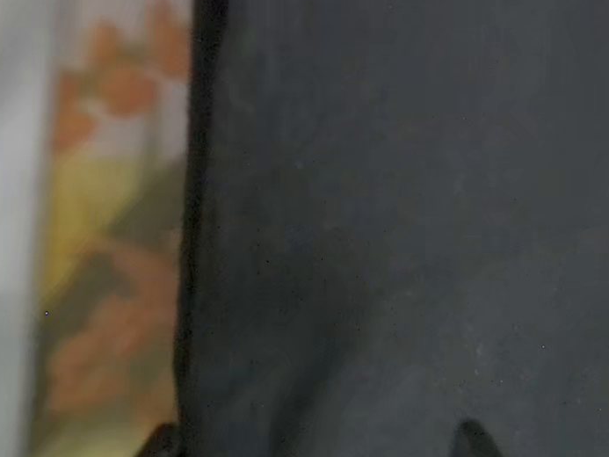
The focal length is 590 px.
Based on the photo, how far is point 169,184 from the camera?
5.29 inches

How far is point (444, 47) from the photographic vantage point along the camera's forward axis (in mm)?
116

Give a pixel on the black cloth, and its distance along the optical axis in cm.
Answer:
(502, 64), 12.4 cm

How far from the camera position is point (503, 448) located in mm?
170

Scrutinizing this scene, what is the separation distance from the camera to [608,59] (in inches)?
5.64

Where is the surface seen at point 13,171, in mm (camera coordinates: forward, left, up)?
(122, 59, 12)

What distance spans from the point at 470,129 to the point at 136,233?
7.7cm

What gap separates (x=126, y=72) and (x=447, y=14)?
6.9cm

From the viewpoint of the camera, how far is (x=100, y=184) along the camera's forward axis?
129 millimetres

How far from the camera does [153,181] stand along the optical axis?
13.3 centimetres

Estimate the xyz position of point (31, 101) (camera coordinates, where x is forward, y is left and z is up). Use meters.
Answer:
(0.119, 0.055, 0.025)

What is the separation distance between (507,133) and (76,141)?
9.4 centimetres

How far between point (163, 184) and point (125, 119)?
16 mm

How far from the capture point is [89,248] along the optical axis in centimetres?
13.2

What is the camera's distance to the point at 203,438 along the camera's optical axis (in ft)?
0.465
